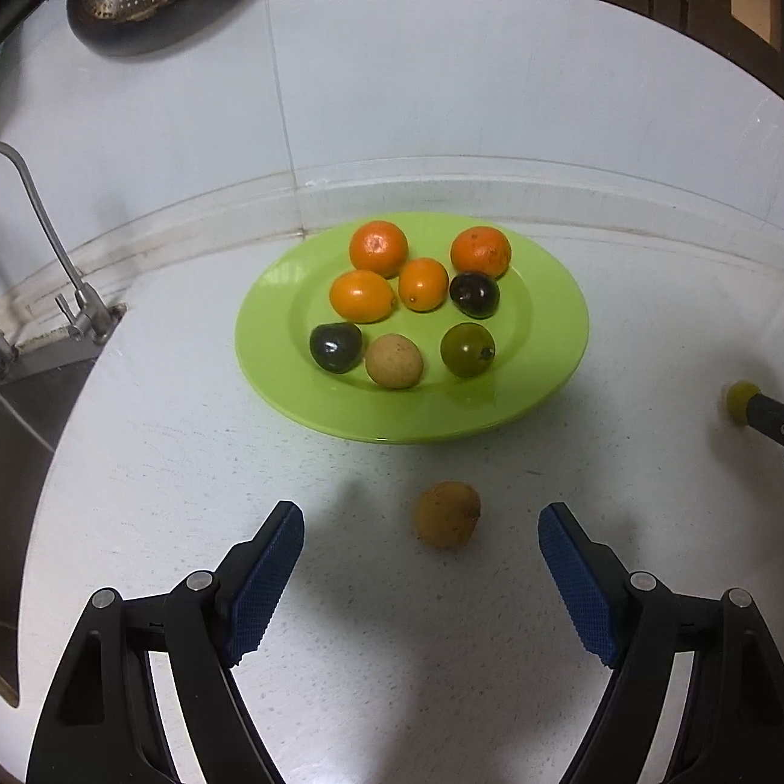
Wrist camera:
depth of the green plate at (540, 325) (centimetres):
20.8
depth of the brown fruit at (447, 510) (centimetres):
13.5
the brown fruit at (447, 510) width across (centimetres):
2.5
